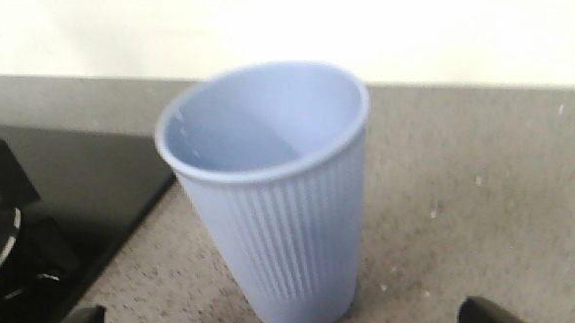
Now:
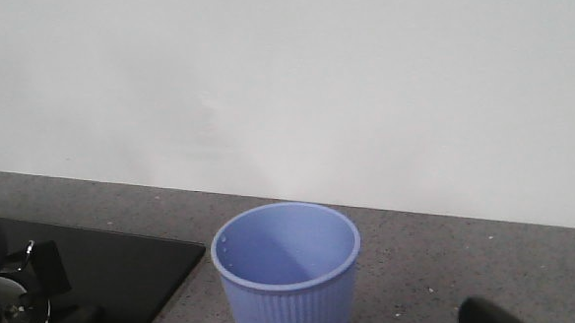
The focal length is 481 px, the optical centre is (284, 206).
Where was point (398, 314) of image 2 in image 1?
[434, 214]
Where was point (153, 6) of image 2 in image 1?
out of view
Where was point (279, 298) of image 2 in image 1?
[250, 194]
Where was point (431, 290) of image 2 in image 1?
[479, 181]
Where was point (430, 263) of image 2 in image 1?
[479, 147]
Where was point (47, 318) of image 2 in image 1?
[15, 232]
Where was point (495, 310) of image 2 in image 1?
on the gripper
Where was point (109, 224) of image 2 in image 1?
[95, 123]
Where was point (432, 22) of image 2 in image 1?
out of view
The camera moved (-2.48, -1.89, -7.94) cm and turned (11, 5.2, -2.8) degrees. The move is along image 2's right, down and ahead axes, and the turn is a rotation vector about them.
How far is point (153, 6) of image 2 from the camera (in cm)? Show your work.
Match in image 1: out of view, so can't triangulate
Depth ≈ 46.4 cm
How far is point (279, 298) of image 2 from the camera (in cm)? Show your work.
Match in image 1: (250, 194)
Lens distortion: small
With the camera's turn undone = (250, 194) rotated by (-11, -5.2, 2.8) degrees = (203, 285)
Parallax in x = 203 − 279 = -76 px
Pixels from centre = 203 − 284 = -81 px
Depth = (focal length × move right − pixels from centre × move ahead) / parallax = (481 × (-2.48) − (-81) × (-7.94)) / (-76) = (-1192.88 − 643.14) / (-76) = -1836.02 / (-76) = 24.2 cm
